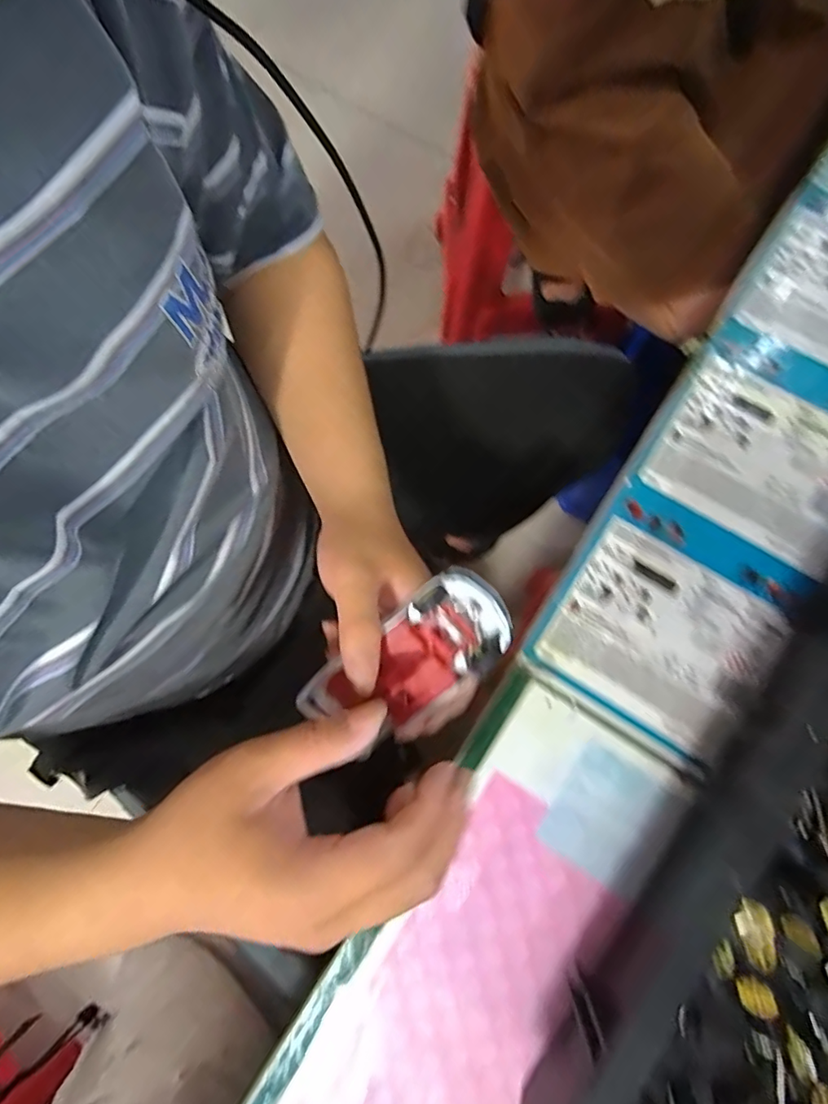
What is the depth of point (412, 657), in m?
0.279
